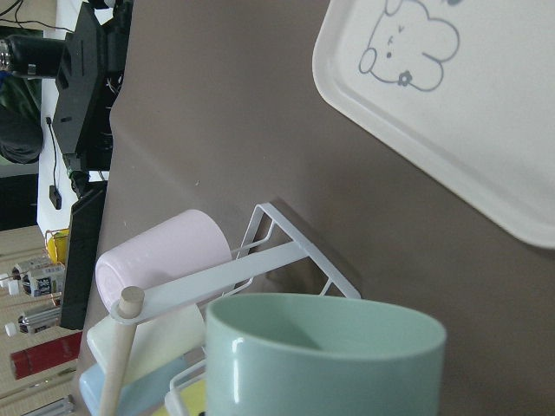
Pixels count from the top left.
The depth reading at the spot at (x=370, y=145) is 31cm.
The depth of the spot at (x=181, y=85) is 47cm.
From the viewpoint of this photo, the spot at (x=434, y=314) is 29cm away.
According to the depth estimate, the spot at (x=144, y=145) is 56cm from the camera.
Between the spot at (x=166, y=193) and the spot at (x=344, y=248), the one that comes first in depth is the spot at (x=344, y=248).
